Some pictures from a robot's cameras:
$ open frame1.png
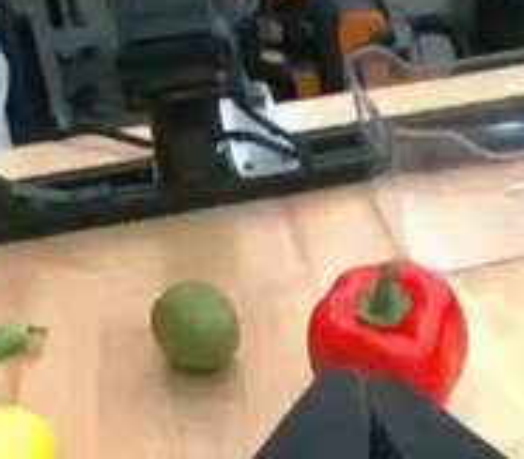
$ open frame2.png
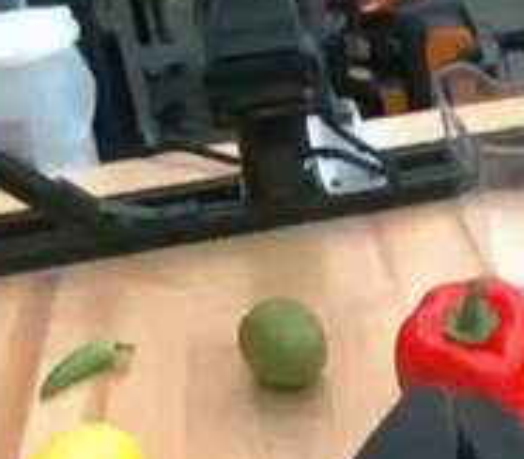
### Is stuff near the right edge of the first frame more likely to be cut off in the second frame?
yes

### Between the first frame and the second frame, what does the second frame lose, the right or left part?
right

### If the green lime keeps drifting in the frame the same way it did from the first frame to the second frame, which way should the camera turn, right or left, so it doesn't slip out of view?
right

